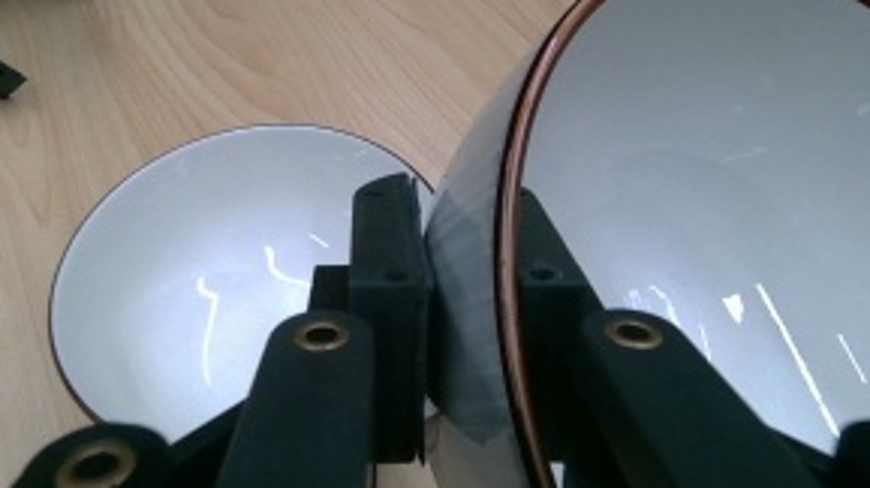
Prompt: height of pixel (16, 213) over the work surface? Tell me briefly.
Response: It's 0 millimetres up.

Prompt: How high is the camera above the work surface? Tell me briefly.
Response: The camera is at 256 millimetres.

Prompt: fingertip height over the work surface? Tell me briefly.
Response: I'd estimate 165 millimetres.

